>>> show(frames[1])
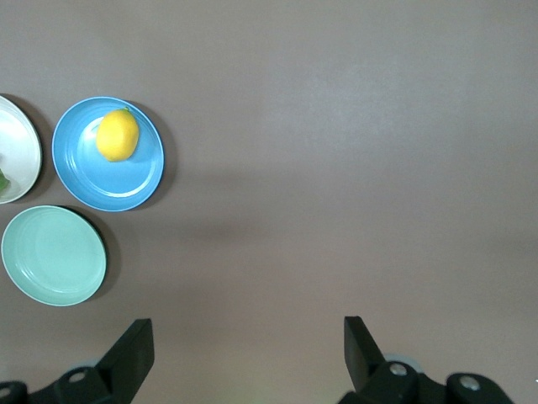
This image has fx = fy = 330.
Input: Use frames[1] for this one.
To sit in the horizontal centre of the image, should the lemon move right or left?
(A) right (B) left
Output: (A)
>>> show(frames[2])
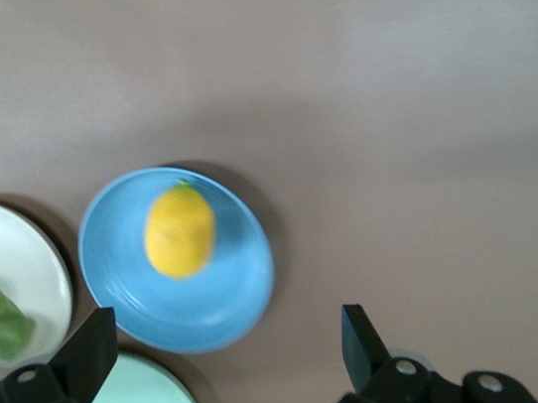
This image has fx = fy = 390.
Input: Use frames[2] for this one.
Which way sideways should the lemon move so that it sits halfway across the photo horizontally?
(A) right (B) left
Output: (A)
